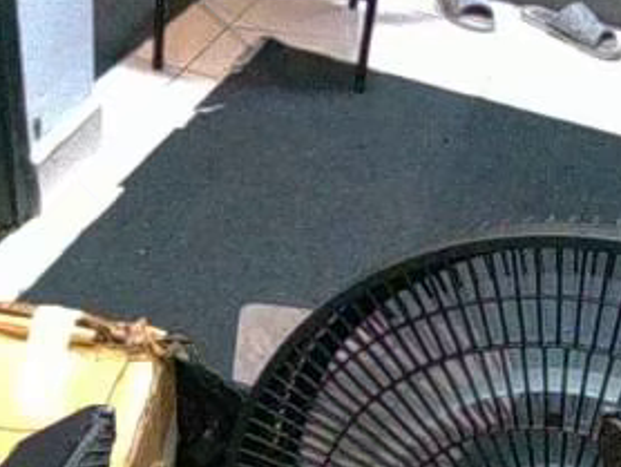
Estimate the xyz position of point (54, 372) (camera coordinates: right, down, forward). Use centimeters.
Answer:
(-12.8, 6.9, 43.9)

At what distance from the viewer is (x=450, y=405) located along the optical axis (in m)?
0.410

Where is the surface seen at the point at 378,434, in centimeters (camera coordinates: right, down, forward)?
(3.3, 9.6, 42.2)

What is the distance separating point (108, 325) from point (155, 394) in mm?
43

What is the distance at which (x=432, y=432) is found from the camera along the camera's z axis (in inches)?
16.33

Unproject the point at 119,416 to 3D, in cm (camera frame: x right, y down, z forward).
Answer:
(-9.3, 8.9, 42.8)

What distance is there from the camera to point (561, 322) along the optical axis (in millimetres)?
385

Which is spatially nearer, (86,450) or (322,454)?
(86,450)

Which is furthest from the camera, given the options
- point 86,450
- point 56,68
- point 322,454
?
point 56,68

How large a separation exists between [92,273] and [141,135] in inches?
12.44

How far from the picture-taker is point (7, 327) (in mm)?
451

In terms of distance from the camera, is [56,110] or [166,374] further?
[56,110]

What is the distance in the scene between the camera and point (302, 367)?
41.9 centimetres

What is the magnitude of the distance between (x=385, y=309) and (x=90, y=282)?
73.6cm

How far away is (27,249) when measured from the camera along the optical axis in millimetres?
1113

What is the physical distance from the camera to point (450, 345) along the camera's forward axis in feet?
1.330

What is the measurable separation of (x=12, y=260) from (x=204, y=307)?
24.9 centimetres

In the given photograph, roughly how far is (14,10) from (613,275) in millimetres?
845

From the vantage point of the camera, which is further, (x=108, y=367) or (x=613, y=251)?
(x=108, y=367)

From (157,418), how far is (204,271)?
675mm

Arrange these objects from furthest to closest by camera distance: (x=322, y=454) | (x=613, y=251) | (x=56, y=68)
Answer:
(x=56, y=68) → (x=322, y=454) → (x=613, y=251)

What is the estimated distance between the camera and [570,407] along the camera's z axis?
0.388m

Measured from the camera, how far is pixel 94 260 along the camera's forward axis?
3.653 feet
